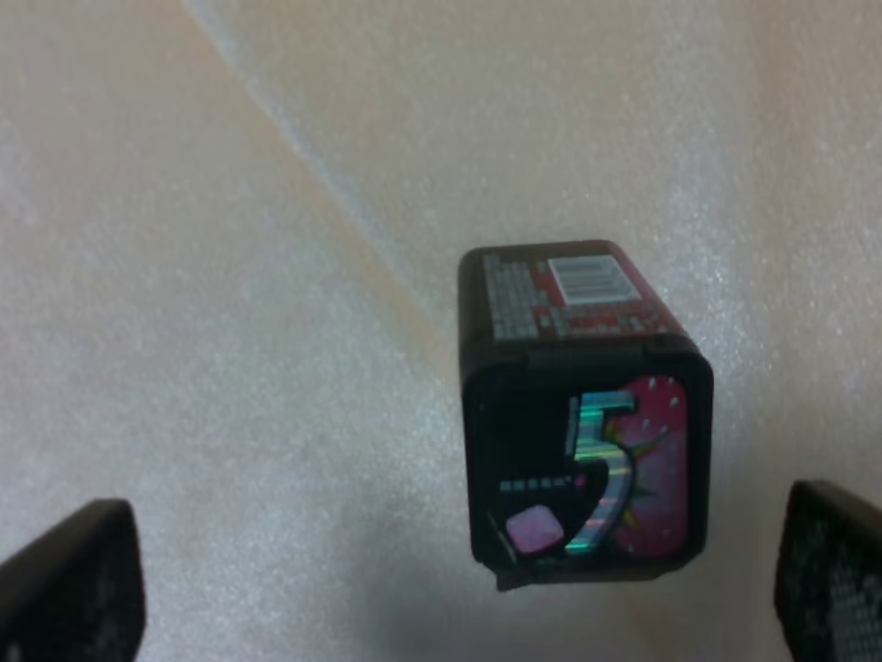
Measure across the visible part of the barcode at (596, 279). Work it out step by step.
True span ≈ 1.4 cm
Opposite edges: (557, 282), (627, 277)
Apparent span = √((627 − 557)² + (282 − 277)²) = 70 px
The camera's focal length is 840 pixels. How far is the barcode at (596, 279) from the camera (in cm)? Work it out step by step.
Depth = focal length × true span / apparent span = 840 × 1.4 / 70 = 16.8 cm
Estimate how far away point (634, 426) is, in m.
0.139
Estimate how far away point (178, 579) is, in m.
0.246
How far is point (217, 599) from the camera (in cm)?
24.8
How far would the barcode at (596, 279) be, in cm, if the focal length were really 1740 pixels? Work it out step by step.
Depth = focal length × true span / apparent span = 1740 × 1.4 / 70 = 34.8 cm
